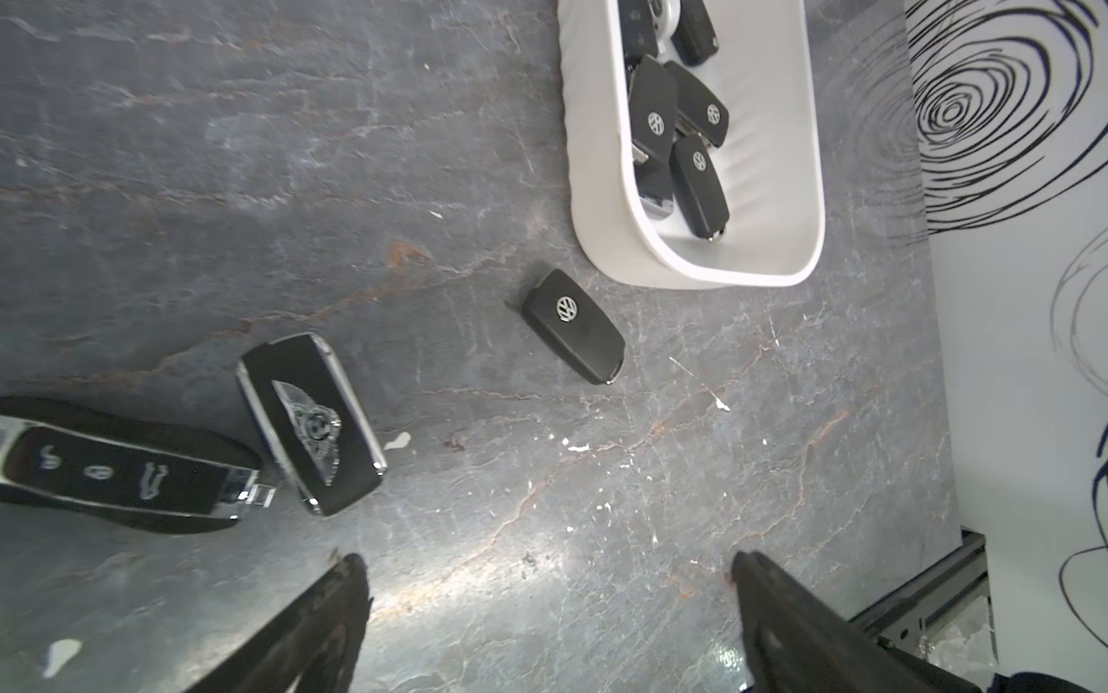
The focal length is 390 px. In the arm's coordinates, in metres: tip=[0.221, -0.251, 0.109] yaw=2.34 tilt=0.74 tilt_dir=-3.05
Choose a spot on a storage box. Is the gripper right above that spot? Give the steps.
Storage box: pixel (591, 198)
Spot straight below the gripper: (442, 480)
Gap right in the picture ≈ 0.065 m
Gap up in the picture ≈ 0.132 m
Picture right, in the arm's axes = (cos(yaw), sin(yaw)) = (cos(2.34), sin(2.34)) = (-0.696, 0.718)
Picture up, in the arm's axes = (-sin(yaw), cos(yaw)) = (-0.718, -0.696)
Move = gap right · picture right + gap up · picture up = 0.065 · (-0.696, 0.718) + 0.132 · (-0.718, -0.696) = (-0.140, -0.045) m
Target = tip + move = (0.221, -0.251) + (-0.140, -0.045) = (0.081, -0.296) m
Length of the move = √((-0.140)² + (-0.045)²) = 0.147 m
Lined up (within 0.02 m)? 0.147 ≥ 0.02, so no
